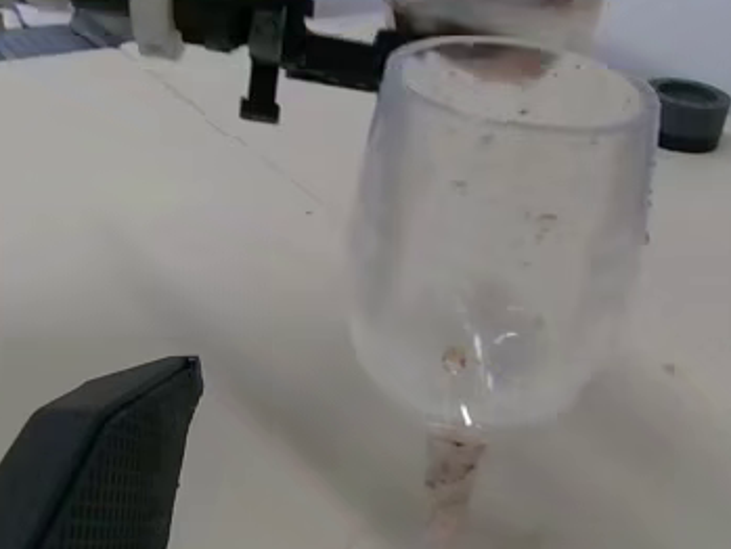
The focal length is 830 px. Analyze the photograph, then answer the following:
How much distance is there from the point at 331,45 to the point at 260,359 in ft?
0.54

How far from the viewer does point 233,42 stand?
228 millimetres

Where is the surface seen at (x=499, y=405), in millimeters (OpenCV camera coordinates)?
(31, 31, 192)

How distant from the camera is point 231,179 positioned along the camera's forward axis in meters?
0.50

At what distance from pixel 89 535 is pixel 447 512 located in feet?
0.64

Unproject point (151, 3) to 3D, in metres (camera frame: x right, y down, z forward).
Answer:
(-0.052, -0.067, 0.206)

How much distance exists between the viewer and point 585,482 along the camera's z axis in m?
0.30

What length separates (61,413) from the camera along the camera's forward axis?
0.255 feet

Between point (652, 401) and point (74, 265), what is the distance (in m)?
0.28

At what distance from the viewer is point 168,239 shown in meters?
0.44

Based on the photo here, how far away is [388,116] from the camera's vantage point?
186mm

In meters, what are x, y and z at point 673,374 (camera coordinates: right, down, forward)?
(0.137, 0.045, 0.362)

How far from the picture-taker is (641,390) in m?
0.35

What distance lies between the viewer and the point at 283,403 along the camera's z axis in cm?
33.6

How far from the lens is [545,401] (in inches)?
7.73

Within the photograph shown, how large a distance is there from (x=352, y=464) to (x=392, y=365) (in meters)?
0.12

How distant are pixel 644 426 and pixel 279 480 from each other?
0.15 m
